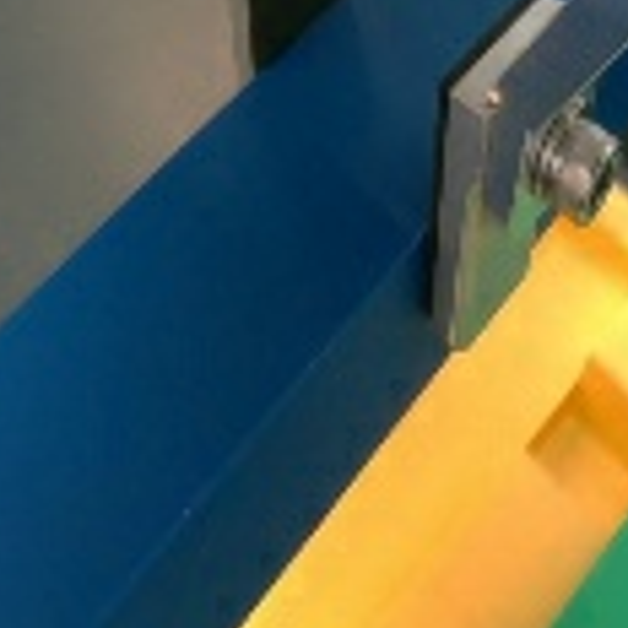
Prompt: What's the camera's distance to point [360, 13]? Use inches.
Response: 5.7

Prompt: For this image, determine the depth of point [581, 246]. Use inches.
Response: 11.0

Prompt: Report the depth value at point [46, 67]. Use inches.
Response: 15.1

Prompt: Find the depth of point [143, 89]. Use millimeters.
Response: 375

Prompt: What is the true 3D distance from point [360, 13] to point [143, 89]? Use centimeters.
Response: 24.7

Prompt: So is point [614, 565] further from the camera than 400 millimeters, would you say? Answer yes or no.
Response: no

